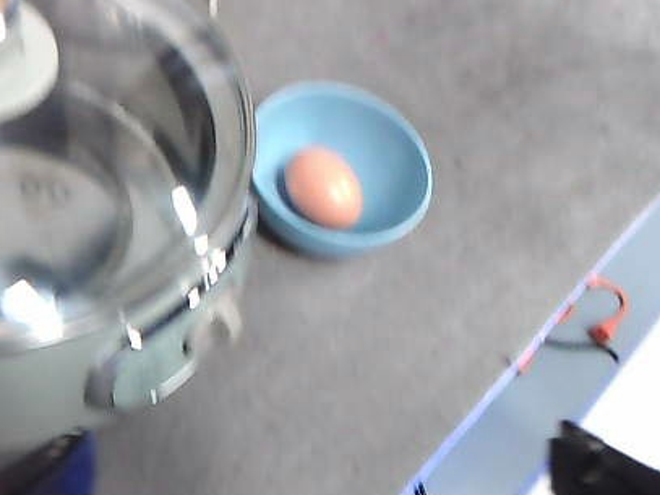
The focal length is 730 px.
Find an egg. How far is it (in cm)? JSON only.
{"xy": [323, 189], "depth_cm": 45.5}
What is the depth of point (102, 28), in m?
0.37
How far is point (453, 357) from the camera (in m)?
0.47
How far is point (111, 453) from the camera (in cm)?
38.7
